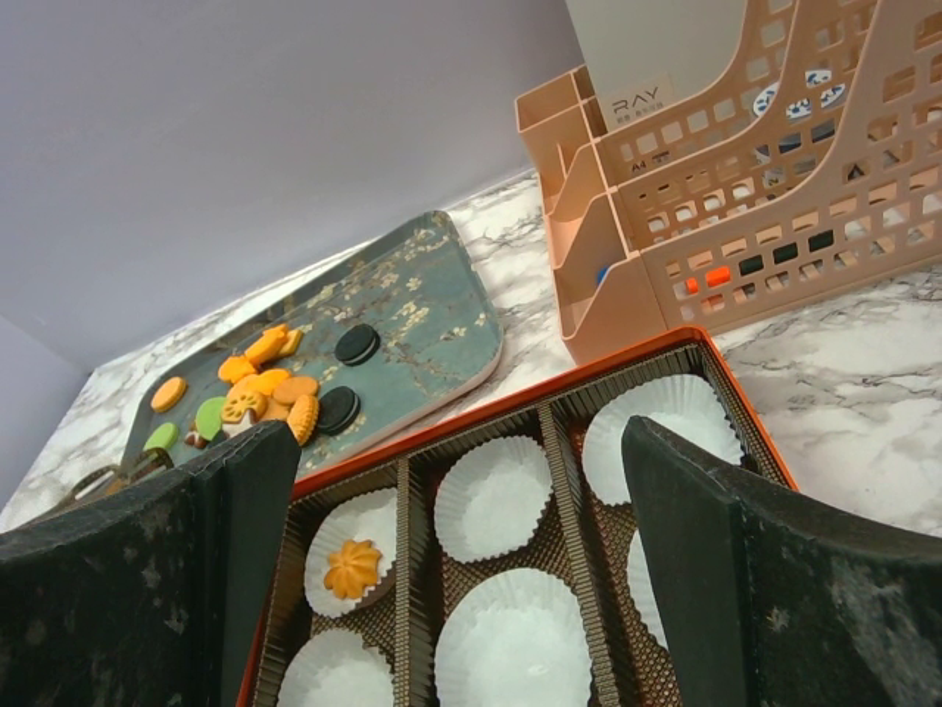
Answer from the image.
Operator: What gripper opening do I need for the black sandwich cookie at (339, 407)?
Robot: roughly 45 millimetres
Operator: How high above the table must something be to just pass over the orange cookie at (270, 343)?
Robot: Its top is 31 millimetres up.
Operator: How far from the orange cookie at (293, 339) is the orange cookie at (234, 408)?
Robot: Around 118 millimetres, point to point.
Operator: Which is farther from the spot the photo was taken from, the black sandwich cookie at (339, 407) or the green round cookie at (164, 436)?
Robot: It would be the green round cookie.
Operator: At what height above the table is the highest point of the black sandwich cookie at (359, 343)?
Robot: It reaches 18 millimetres.
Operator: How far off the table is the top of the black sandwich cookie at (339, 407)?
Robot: Its top is 18 millimetres up.
